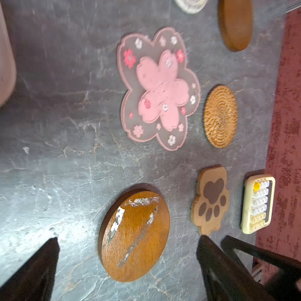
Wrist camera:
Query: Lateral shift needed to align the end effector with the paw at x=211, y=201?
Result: right 15.6 centimeters
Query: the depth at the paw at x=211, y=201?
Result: 31.4 centimeters
